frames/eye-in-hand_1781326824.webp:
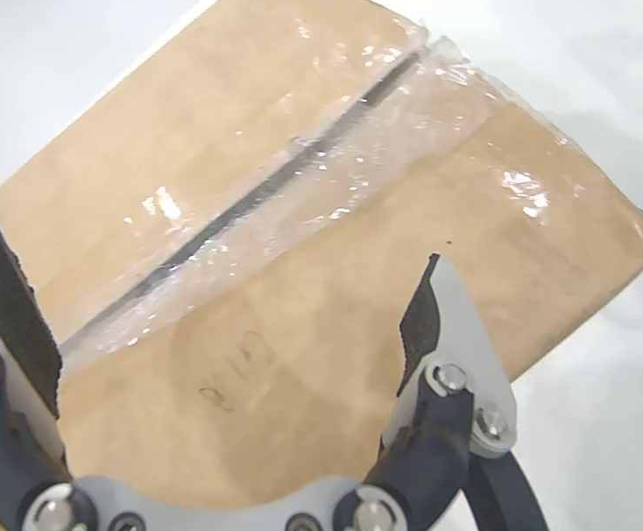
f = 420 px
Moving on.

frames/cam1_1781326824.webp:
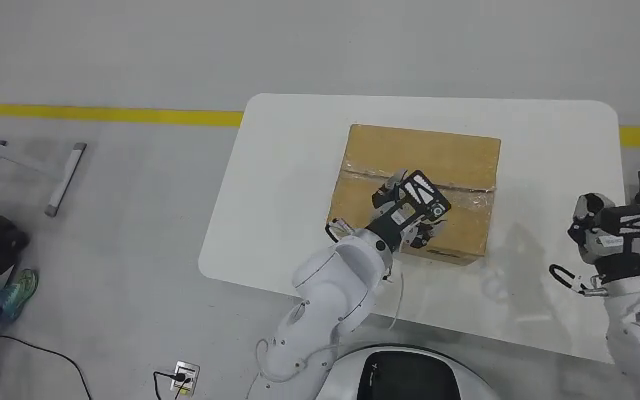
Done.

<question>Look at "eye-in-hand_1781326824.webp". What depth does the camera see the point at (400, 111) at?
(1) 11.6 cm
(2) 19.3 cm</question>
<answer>(2)</answer>
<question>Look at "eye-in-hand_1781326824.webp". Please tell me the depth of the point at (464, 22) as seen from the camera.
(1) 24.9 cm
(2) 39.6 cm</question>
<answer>(2)</answer>
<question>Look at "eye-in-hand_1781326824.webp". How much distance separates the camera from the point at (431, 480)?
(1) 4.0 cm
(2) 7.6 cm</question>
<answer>(2)</answer>
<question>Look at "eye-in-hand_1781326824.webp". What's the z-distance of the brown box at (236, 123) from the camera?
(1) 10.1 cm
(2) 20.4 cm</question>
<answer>(2)</answer>
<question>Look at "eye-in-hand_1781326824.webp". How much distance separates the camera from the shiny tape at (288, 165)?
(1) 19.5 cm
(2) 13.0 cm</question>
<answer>(1)</answer>
